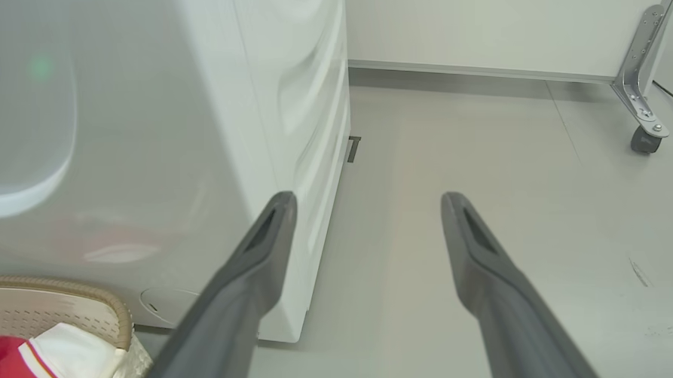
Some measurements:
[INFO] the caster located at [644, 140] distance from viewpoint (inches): 26.6
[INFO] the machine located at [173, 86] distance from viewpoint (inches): 8.3
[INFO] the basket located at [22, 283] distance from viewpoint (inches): 15.2
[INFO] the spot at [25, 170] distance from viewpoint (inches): 12.2
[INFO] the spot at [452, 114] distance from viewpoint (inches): 33.4
